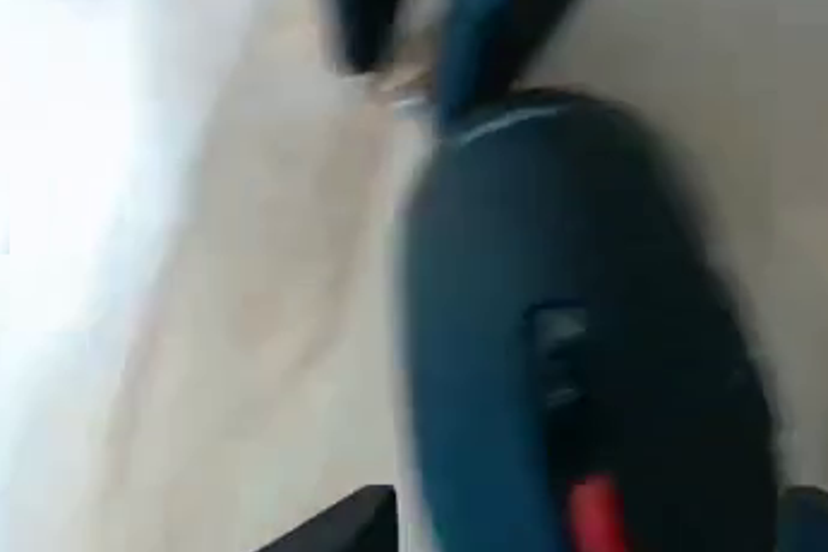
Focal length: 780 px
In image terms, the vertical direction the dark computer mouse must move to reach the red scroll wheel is down.
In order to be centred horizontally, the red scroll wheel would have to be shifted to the left.
